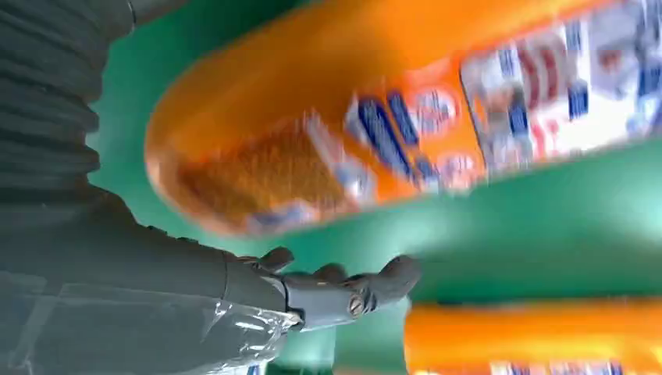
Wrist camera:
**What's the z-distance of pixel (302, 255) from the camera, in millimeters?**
Pixel (302, 255) sits about 319 mm away.

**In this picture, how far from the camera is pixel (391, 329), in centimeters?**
Depth: 44.5 cm.

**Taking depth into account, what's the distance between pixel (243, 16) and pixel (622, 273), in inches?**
I get 13.0 in.

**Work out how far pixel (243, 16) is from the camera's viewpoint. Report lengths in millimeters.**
The camera is 148 mm from pixel (243, 16).

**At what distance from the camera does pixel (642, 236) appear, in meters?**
Looks like 0.229 m.

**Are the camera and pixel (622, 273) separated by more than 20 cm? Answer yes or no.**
Yes

